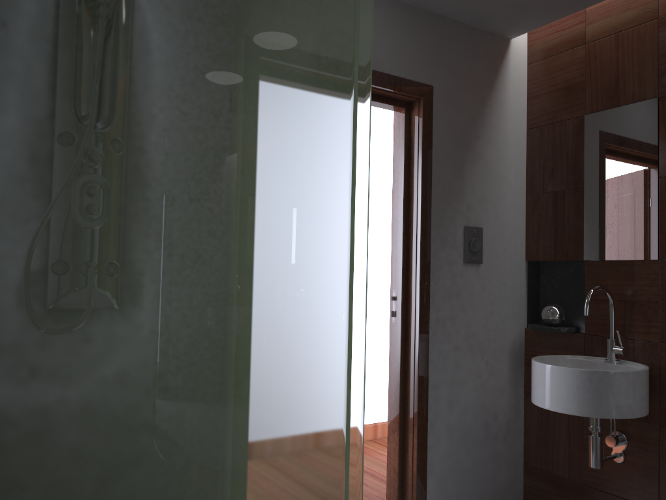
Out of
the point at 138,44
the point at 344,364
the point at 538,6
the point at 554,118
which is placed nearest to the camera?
the point at 138,44

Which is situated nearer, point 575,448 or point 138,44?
point 138,44

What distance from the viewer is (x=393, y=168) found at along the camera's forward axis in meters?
2.54

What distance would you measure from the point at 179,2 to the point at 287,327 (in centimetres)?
68

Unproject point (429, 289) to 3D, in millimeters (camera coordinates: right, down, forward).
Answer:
(406, 165, 2424)

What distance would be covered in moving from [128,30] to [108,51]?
6 cm

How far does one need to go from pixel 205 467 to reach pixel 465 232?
1.72m

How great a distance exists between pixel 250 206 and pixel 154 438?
478 millimetres

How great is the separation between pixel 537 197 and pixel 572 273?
0.38m

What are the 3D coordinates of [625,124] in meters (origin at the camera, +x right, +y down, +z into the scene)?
(1.20, -0.52, 2.37)

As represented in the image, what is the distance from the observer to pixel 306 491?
1229 millimetres

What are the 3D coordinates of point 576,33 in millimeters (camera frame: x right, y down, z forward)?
(1090, -968, 2582)

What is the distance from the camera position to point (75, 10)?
100 cm

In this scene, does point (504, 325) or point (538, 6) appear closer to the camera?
point (538, 6)

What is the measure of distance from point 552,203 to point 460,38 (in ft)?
2.80

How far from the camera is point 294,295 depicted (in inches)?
48.2

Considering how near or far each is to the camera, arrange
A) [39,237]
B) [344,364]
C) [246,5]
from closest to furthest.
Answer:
[39,237] → [246,5] → [344,364]

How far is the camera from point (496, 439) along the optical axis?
8.61ft

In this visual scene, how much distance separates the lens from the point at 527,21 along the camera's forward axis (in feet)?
8.39

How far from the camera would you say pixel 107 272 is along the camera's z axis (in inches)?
40.2

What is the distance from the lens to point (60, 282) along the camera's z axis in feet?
3.21

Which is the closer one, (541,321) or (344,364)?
(344,364)

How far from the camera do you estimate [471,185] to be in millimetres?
2576
